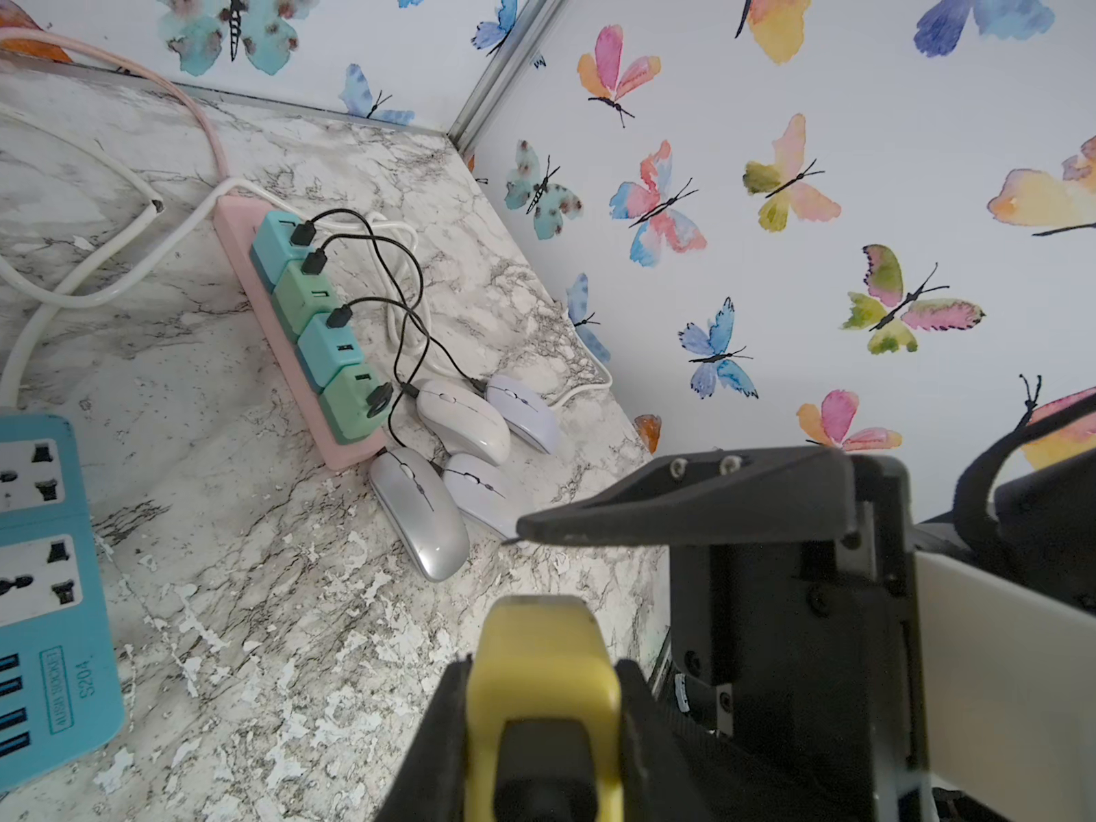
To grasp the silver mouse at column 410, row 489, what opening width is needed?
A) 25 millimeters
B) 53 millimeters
B
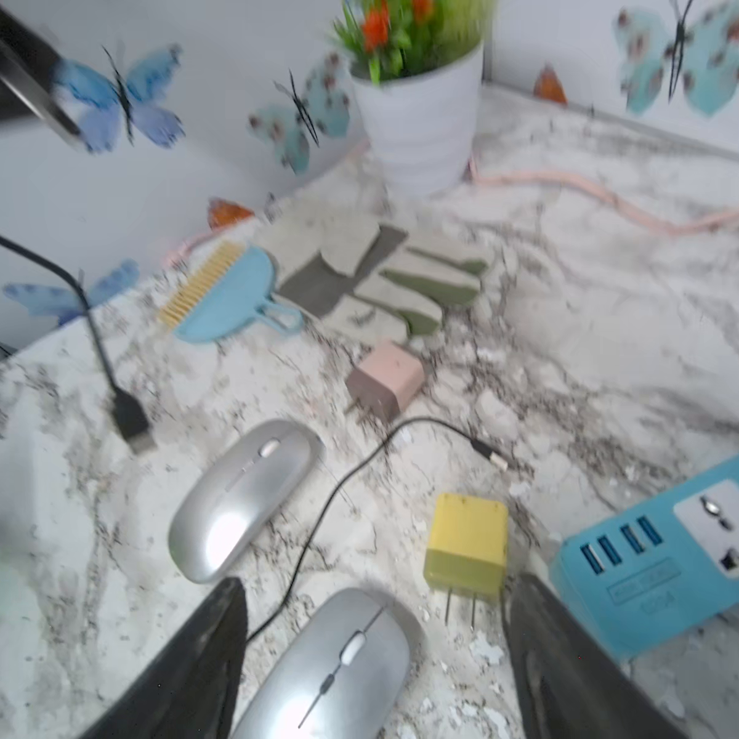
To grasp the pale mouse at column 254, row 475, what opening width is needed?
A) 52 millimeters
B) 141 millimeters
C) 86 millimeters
A
